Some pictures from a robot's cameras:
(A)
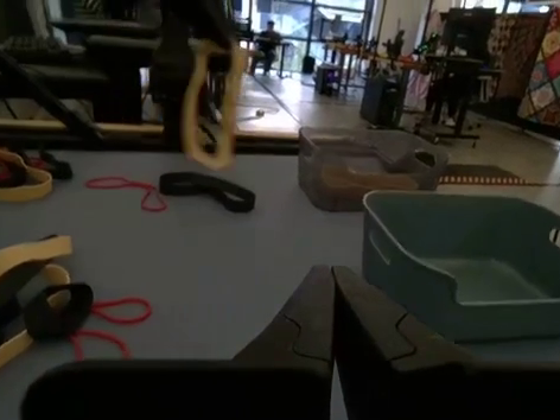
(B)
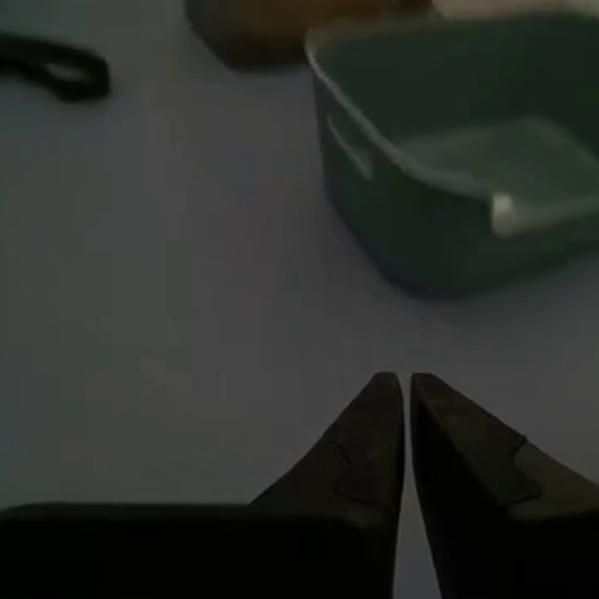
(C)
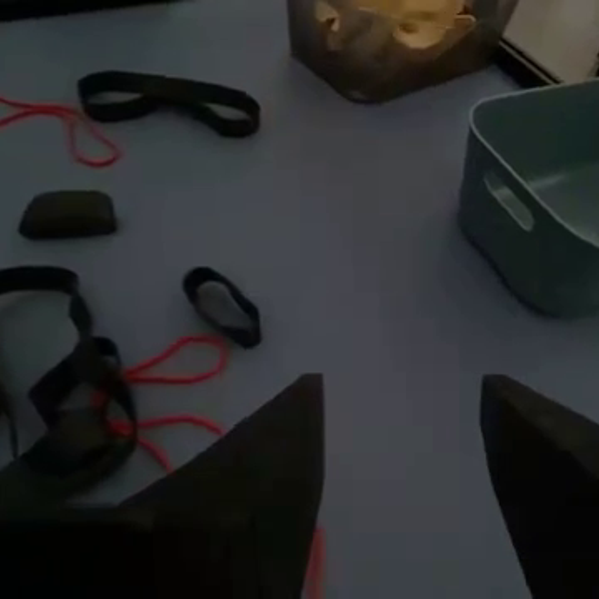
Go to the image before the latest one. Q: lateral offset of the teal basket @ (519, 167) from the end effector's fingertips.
9.3 centimeters right
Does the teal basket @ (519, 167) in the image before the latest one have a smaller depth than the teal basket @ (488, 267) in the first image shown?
Yes
